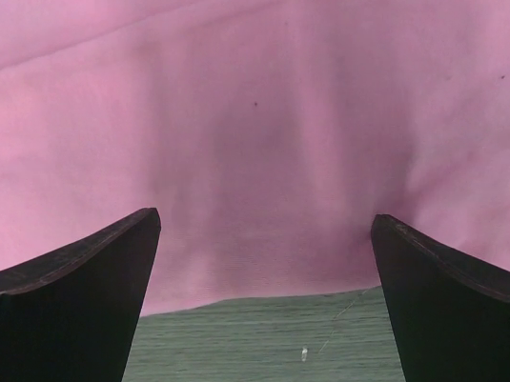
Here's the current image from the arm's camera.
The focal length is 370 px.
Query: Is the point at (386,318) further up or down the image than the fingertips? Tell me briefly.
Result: In the image, the point at (386,318) appears further down.
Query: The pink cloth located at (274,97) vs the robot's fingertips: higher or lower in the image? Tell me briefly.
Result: In the image, the pink cloth located at (274,97) appears higher than the robot's fingertips.
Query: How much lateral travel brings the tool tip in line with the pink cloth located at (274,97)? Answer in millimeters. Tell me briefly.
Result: From here, 4 millimeters right.
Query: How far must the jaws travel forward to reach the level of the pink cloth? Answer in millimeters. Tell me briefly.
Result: About 44 millimeters, forward only.
